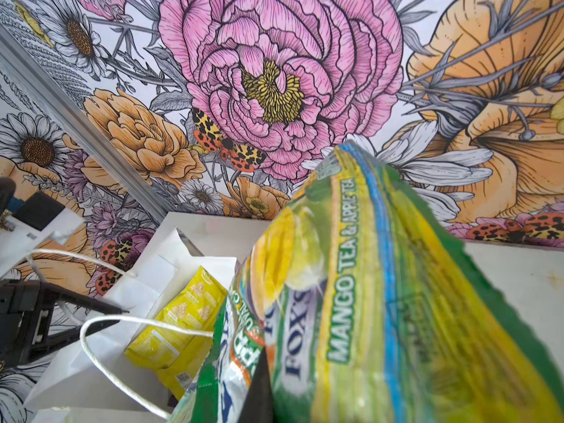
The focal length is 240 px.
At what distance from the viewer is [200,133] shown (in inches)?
18.58

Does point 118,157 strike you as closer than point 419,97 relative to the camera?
No

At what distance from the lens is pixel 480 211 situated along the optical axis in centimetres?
41.1

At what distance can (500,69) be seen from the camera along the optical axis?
0.265 metres

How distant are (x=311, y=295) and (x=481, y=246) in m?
0.520

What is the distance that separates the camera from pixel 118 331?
281 millimetres

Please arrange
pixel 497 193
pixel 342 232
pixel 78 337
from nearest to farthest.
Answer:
pixel 342 232 → pixel 78 337 → pixel 497 193

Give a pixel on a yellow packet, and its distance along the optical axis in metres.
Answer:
(180, 312), 0.319 metres

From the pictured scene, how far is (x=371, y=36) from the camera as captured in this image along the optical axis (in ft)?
0.914

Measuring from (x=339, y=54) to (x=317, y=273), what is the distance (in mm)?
308

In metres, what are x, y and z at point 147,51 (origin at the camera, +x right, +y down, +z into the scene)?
(-0.206, -0.228, 0.375)

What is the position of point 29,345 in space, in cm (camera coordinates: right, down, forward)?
(-22.7, 11.3, 21.1)

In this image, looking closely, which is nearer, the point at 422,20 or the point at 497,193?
the point at 422,20

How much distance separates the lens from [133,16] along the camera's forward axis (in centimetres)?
34.3

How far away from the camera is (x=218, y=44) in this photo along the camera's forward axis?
337 millimetres

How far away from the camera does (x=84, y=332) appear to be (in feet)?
0.814

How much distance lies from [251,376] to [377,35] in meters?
0.333

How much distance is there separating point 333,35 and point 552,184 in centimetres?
37.1

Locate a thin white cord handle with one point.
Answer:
(126, 318)

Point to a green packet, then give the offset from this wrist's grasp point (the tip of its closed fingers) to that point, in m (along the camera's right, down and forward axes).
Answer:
[373,293], offset (0.024, -0.032, -0.026)
